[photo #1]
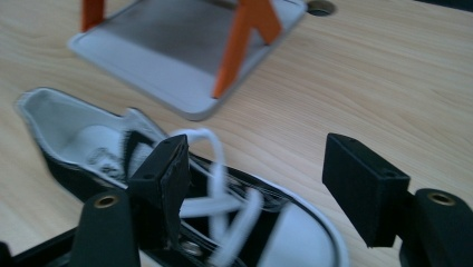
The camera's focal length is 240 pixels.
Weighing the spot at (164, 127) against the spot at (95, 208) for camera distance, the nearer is the spot at (95, 208).
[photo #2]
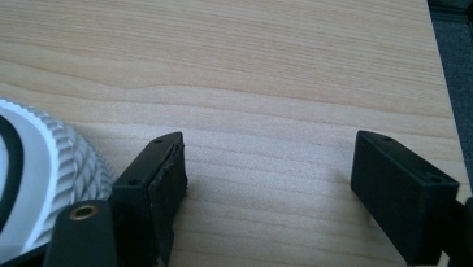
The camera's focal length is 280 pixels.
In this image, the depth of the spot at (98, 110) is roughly 13.2 centimeters.
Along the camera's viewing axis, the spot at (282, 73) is 13.9 centimeters out.
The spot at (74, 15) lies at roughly 16.3 centimeters from the camera.
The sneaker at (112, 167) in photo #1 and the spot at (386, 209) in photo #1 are 19.6 centimeters apart.
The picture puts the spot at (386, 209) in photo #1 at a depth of 7.0 centimeters.
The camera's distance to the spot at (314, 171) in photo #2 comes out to 11.4 centimeters.
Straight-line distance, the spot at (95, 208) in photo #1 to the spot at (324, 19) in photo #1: 38.0 centimeters.
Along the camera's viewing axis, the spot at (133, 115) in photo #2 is 13.0 centimeters out.
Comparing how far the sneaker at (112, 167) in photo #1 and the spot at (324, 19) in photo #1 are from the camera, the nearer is the sneaker at (112, 167) in photo #1.
